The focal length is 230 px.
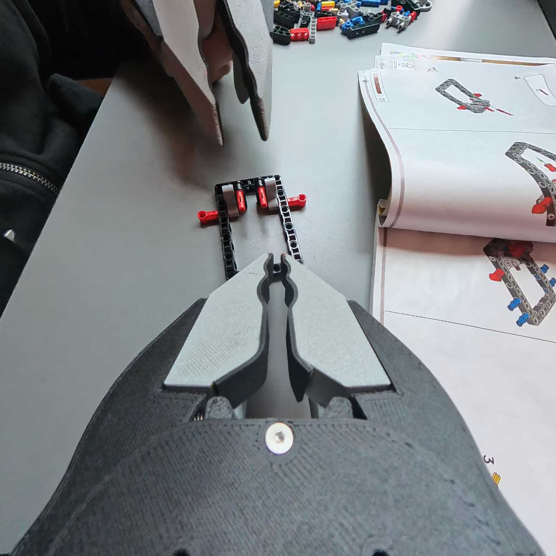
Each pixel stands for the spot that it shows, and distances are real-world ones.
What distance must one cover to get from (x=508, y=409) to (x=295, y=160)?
0.750 feet

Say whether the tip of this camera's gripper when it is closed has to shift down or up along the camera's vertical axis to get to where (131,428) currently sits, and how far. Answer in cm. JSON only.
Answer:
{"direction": "down", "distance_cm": 4.9}

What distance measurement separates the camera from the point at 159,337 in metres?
0.079

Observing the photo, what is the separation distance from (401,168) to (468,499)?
0.165m

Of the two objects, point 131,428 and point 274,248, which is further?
point 274,248

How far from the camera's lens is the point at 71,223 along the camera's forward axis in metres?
0.191

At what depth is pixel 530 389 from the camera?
0.447ft

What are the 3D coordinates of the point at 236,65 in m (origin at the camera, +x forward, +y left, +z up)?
(0.191, 0.034, 0.174)

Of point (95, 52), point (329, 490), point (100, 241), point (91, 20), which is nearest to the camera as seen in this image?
point (329, 490)

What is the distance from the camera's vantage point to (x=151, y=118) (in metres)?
0.235

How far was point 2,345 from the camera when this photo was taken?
156mm

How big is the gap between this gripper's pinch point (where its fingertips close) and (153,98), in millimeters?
238

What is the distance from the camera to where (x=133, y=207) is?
0.196 m

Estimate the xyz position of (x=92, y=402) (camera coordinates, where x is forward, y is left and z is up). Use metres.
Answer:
(0.142, 0.113, -0.076)

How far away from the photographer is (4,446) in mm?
135

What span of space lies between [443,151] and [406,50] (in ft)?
0.642

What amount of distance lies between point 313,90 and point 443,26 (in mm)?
199

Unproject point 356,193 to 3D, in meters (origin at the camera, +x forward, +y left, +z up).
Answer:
(0.196, -0.066, 0.071)

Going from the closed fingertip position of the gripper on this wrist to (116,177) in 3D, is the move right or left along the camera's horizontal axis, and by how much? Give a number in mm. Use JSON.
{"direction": "left", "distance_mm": 144}

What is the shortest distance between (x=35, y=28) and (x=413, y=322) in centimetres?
42.0

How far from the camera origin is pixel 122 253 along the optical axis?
180mm

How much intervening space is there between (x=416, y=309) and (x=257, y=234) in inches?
4.92

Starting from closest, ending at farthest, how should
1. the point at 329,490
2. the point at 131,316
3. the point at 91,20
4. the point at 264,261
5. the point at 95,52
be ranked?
the point at 329,490 → the point at 264,261 → the point at 131,316 → the point at 91,20 → the point at 95,52

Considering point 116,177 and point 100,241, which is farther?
point 116,177

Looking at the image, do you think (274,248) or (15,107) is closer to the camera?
(274,248)

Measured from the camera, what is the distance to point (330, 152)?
0.213m

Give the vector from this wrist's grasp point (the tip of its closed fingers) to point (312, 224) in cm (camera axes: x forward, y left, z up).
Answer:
(3.3, -2.8, 2.9)
